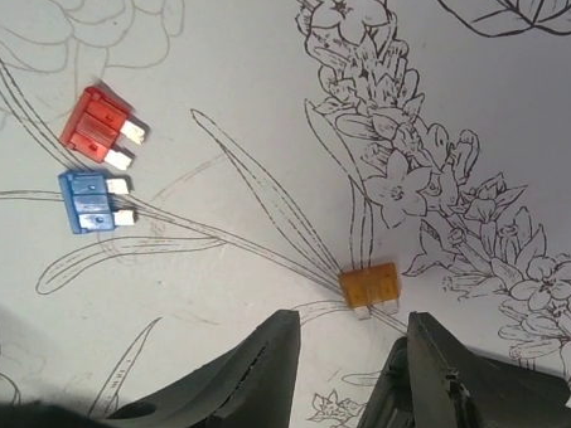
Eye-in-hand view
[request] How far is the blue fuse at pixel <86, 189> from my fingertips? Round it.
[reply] 9 cm
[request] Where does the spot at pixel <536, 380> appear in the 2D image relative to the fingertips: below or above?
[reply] below
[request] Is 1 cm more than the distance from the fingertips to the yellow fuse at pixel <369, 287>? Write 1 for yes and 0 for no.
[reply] 0
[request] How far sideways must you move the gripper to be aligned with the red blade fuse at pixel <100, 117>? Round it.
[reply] 7 cm left
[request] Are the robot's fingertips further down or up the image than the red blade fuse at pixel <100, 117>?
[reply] down
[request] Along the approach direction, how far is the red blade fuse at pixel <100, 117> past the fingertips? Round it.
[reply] 4 cm
